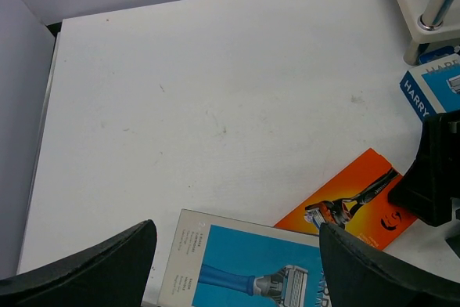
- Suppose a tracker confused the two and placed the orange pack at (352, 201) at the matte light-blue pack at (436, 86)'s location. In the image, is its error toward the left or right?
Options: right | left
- right
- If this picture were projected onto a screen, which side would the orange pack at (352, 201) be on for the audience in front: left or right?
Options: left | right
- right
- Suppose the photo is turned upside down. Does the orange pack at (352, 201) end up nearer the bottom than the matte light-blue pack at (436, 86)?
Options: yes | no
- no
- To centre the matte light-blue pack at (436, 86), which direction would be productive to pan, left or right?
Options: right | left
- right
